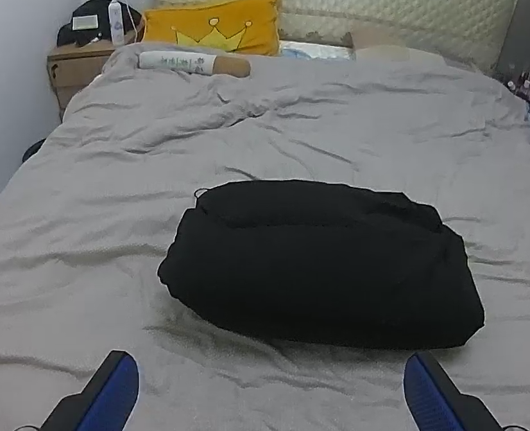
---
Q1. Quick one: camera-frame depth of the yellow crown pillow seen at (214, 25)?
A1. 164 cm

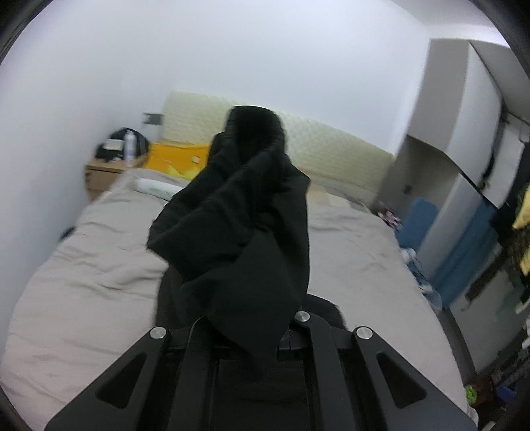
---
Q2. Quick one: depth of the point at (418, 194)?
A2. 147 cm

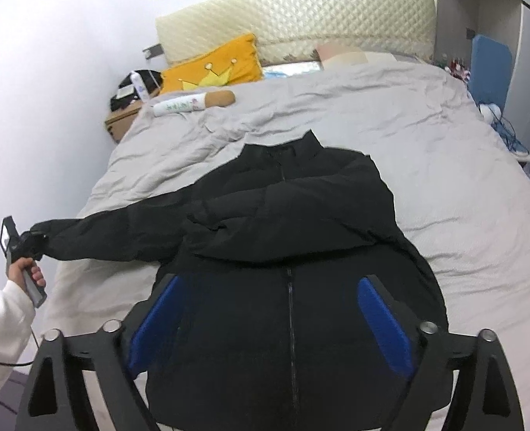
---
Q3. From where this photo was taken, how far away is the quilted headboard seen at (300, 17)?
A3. 101 cm

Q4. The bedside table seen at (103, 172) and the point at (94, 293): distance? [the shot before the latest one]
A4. 95 cm

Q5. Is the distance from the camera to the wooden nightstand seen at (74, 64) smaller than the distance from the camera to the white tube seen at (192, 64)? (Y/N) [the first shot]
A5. N

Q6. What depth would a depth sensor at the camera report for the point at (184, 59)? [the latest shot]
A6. 125 cm

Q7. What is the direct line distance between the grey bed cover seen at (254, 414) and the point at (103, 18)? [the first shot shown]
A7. 190 cm

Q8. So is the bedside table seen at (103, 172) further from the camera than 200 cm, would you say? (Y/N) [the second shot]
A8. N

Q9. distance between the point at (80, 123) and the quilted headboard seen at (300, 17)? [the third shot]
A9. 146 cm

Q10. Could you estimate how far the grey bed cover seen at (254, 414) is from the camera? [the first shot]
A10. 58 cm

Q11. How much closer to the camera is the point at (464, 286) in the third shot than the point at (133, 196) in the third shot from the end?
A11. 55 cm

